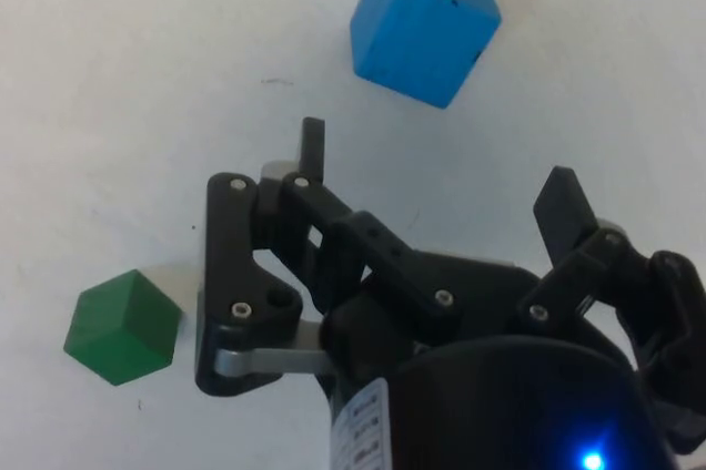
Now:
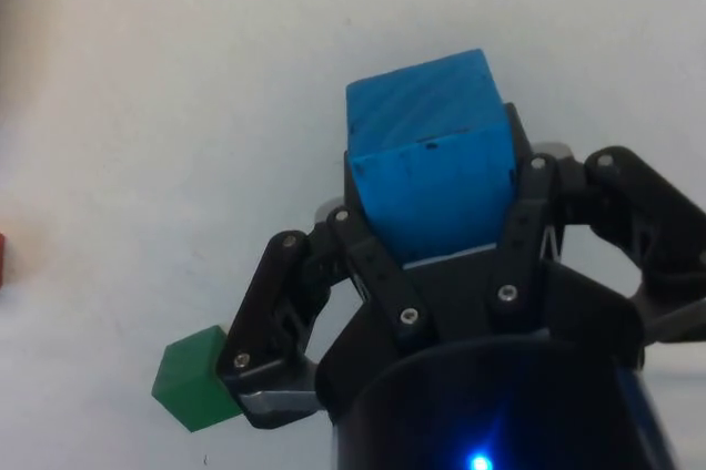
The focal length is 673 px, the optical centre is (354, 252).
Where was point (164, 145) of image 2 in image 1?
[45, 67]
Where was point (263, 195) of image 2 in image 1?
[173, 124]
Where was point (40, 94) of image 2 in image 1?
out of view
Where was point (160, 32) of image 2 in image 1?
out of view
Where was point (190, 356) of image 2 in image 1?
[106, 305]
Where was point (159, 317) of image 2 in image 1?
[67, 263]
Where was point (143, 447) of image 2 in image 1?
[70, 394]
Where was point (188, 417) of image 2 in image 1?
[109, 370]
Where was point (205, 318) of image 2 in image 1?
[121, 262]
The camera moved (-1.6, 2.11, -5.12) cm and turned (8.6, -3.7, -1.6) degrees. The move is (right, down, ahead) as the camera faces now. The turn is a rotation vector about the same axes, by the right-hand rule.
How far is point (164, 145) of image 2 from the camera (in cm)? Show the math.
In image 1: (45, 67)
Lens distortion: small
With the camera's turn undone = (45, 67) rotated by (-8.6, 3.7, 1.6) degrees = (108, 168)
Shift in x = 108 - 164 = -56 px
Pixels from centre = 108 - 354 = -246 px
Depth = (focal length * move right - pixels from centre * move ahead) / shift = (673 * (-1.6) - (-246) * (-5.12)) / (-56) = (-1076.8 - 1259.52) / (-56) = -2336.32 / (-56) = 41.7 cm
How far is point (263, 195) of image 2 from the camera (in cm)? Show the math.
In image 1: (173, 124)
Lens distortion: small
With the camera's turn undone = (173, 124) rotated by (-8.6, 3.7, 1.6) degrees = (224, 223)
Shift in x = 224 - 263 = -39 px
Pixels from centre = 224 - 354 = -130 px
Depth = (focal length * move right - pixels from centre * move ahead) / shift = (673 * (-1.6) - (-130) * (-5.12)) / (-39) = (-1076.8 - 665.6) / (-39) = -1742.4 / (-39) = 44.7 cm
